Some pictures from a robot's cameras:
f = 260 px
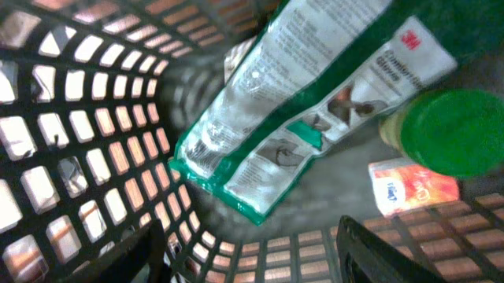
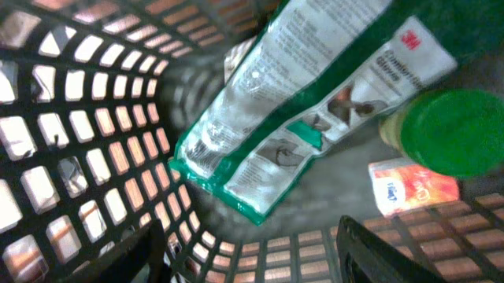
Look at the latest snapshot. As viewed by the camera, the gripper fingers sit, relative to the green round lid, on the left.
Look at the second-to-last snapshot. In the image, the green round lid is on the right.
